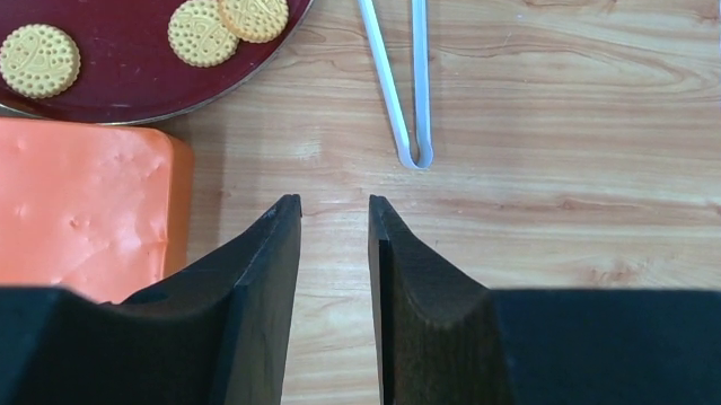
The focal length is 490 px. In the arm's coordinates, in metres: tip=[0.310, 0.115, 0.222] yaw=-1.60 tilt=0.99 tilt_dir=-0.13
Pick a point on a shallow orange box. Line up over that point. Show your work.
Shallow orange box: pixel (27, 201)
Going straight down, the gripper lands at: (305, 204)
Gap right in the picture ≈ -0.152 m
Gap up in the picture ≈ 0.002 m
Picture right, in the arm's axes = (cos(yaw), sin(yaw)) = (cos(-1.60), sin(-1.60)) = (-0.029, -1.000)
Picture up, in the arm's axes = (-sin(yaw), cos(yaw)) = (1.000, -0.029)
Move = gap right × picture right + gap up × picture up = -0.152 × (-0.029, -1.000) + 0.002 × (1.000, -0.029) = (0.006, 0.152) m
New position = tip + move = (0.310, 0.115) + (0.006, 0.152) = (0.316, 0.267) m
Length of the move = √(0.006² + 0.152²) = 0.152 m
Lined up to begin with (within 0.02 m)? 0.152 ≥ 0.02, so no
